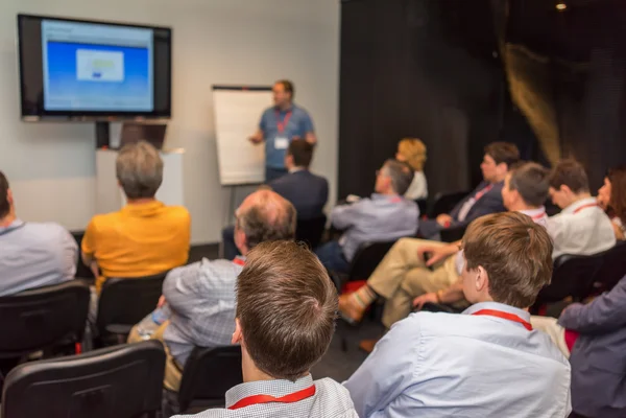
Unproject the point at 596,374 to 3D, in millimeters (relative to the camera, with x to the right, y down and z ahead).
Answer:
(1073, 627, 2293)

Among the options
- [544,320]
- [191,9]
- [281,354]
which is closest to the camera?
[281,354]

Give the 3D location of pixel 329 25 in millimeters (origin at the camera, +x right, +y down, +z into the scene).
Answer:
(199, -2255, 7453)

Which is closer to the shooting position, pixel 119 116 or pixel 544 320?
pixel 544 320

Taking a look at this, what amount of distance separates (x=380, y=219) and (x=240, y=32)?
3.63m

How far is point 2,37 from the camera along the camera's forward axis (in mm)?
5297

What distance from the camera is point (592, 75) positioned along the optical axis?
16.3ft

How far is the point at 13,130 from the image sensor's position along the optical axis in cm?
547

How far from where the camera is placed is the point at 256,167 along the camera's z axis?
6785mm

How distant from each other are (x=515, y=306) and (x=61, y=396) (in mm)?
1301

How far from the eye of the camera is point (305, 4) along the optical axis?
718 cm

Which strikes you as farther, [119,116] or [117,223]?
[119,116]

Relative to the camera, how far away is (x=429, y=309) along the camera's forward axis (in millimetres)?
3002

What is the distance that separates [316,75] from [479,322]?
6223mm

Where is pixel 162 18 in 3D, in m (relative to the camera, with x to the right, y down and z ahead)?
(-1.53, -1.93, 6.15)

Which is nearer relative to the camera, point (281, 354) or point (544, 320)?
point (281, 354)

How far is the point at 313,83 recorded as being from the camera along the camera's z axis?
7426mm

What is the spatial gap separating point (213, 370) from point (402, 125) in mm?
5087

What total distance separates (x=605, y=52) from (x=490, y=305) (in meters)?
4.03

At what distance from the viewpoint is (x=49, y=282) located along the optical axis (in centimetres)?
266

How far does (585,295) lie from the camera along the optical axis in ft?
11.3

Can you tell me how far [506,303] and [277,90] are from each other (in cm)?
498

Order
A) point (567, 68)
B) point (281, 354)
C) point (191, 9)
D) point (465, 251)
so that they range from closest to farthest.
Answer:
1. point (281, 354)
2. point (465, 251)
3. point (567, 68)
4. point (191, 9)
